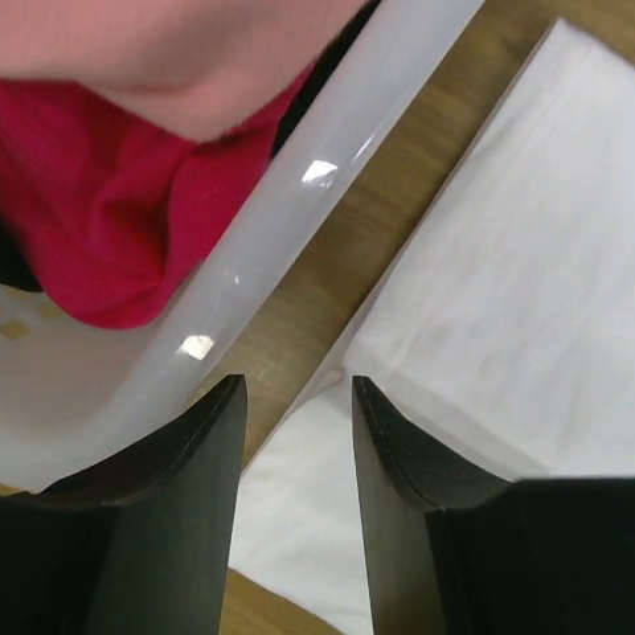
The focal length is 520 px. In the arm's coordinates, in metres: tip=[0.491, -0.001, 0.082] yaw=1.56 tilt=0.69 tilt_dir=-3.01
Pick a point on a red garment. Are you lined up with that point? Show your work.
Red garment: pixel (114, 205)
Where the gripper would land if lowered straight down: (321, 341)
Gap right in the image ≈ -0.039 m
Gap up in the image ≈ 0.052 m
Image right, in the arm's axes = (cos(yaw), sin(yaw)) = (cos(1.56), sin(1.56)) = (0.011, 1.000)
Image up, in the arm's axes = (-sin(yaw), cos(yaw)) = (-1.000, 0.011)
Move = gap right * image right + gap up * image up = -0.039 * (0.011, 1.000) + 0.052 * (-1.000, 0.011) = (-0.052, -0.038) m
Goal = tip + move = (0.491, -0.001) + (-0.052, -0.038) = (0.439, -0.039) m
Length of the move = sqrt((-0.052)^2 + (-0.038)^2) = 0.064 m
Lined up (within 0.02 m)? 0.064 >= 0.02, so no
